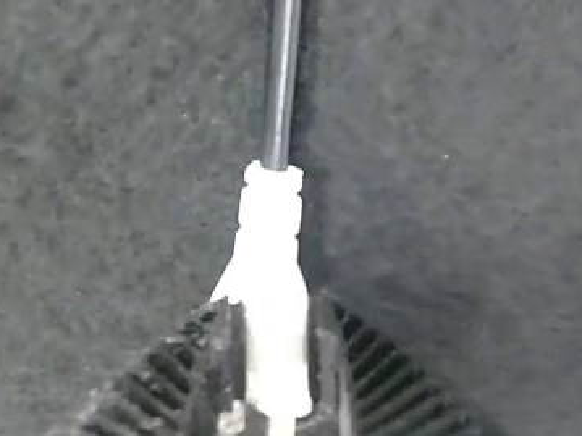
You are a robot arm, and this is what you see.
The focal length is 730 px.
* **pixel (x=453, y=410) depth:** 9.6 centimetres
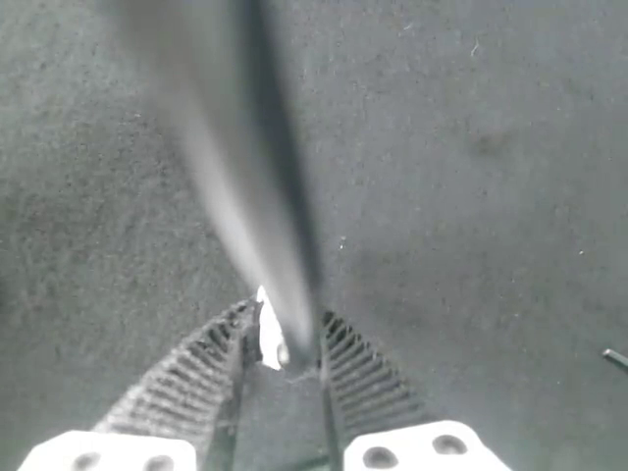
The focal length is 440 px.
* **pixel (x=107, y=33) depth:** 18.3 centimetres
